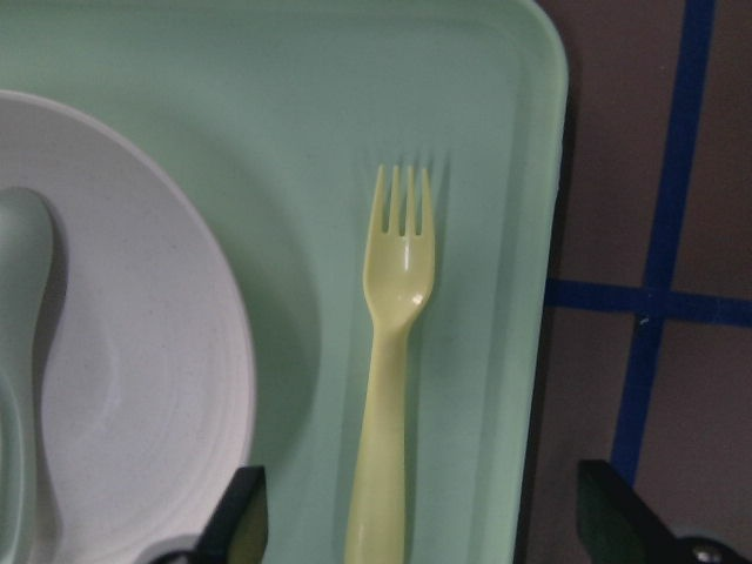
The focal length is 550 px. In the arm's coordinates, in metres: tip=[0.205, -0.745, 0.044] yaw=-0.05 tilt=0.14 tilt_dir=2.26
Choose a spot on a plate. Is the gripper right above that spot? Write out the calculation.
Plate: at (145, 376)
Spot straight below the gripper: (422, 440)
Error right in the picture ≈ -0.103 m
Error up in the picture ≈ 0.025 m
Picture right, in the arm's axes = (cos(yaw), sin(yaw)) = (cos(-0.05), sin(-0.05)) = (0.999, -0.050)
Picture up, in the arm's axes = (-sin(yaw), cos(yaw)) = (0.050, 0.999)
Move = error right × picture right + error up × picture up = -0.103 × (0.999, -0.050) + 0.025 × (0.050, 0.999) = (-0.102, 0.030) m
Target = tip + move = (0.205, -0.745) + (-0.102, 0.030) = (0.103, -0.715) m
Length of the move = √((-0.102)² + 0.030²) = 0.106 m
Lined up (within 0.02 m)? 0.106 ≥ 0.02, so no
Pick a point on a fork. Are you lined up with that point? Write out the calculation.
Fork: at (397, 269)
Spot straight below the gripper: (422, 440)
Error right in the picture ≈ -0.007 m
Error up in the picture ≈ 0.063 m
Picture right, in the arm's axes = (cos(yaw), sin(yaw)) = (cos(-0.05), sin(-0.05)) = (0.999, -0.050)
Picture up, in the arm's axes = (-sin(yaw), cos(yaw)) = (0.050, 0.999)
Move = error right × picture right + error up × picture up = -0.007 × (0.999, -0.050) + 0.063 × (0.050, 0.999) = (-0.004, 0.063) m
Target = tip + move = (0.205, -0.745) + (-0.004, 0.063) = (0.201, -0.682) m
Length of the move = √((-0.004)² + 0.063²) = 0.063 m
Lined up (within 0.02 m)? 0.063 ≥ 0.02, so no
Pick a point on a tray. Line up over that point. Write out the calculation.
Tray: at (270, 106)
Spot straight below the gripper: (422, 440)
Error right in the picture ≈ -0.051 m
Error up in the picture ≈ 0.124 m
Picture right, in the arm's axes = (cos(yaw), sin(yaw)) = (cos(-0.05), sin(-0.05)) = (0.999, -0.050)
Picture up, in the arm's axes = (-sin(yaw), cos(yaw)) = (0.050, 0.999)
Move = error right × picture right + error up × picture up = -0.051 × (0.999, -0.050) + 0.124 × (0.050, 0.999) = (-0.045, 0.126) m
Target = tip + move = (0.205, -0.745) + (-0.045, 0.126) = (0.160, -0.619) m
Length of the move = √((-0.045)² + 0.126²) = 0.134 m
Already lined up (within 0.02 m)? 0.134 ≥ 0.02, so no
